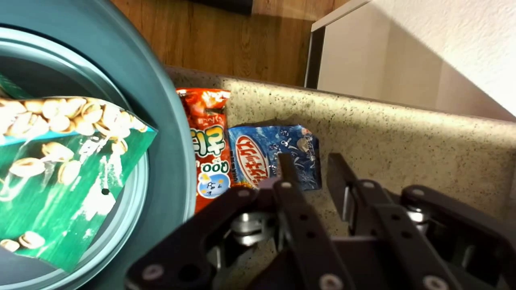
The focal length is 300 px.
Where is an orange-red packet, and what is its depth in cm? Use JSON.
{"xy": [204, 101], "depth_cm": 28.6}
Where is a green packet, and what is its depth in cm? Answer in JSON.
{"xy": [75, 141], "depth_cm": 22.0}
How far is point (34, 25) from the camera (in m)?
0.220
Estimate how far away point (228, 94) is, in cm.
29.9
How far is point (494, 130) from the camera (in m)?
0.459
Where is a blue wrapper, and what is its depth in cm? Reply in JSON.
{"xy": [256, 142], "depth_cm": 33.1}
